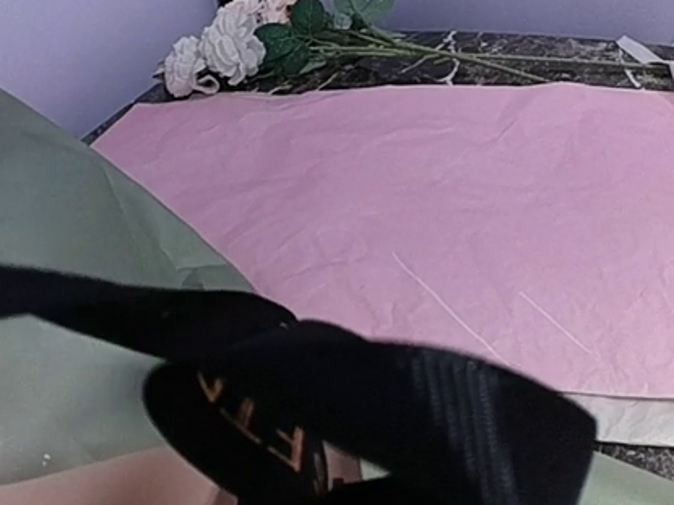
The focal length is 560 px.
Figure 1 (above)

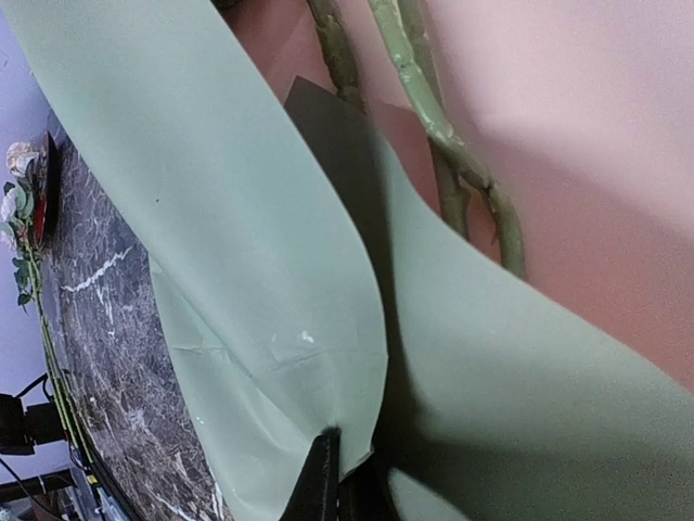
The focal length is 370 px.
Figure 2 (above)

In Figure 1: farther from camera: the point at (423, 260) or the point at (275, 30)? the point at (275, 30)
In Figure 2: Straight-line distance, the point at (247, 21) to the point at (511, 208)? 11.6 cm
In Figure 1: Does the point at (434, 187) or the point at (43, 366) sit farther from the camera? the point at (434, 187)
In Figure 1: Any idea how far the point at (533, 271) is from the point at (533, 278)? 0.5 cm
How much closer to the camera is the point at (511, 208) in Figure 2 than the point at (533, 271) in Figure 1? 19.3 cm
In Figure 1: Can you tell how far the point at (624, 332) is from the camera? 22.1 cm
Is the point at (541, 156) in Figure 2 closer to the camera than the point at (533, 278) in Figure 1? yes
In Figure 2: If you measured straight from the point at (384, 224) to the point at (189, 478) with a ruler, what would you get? 17.8 cm
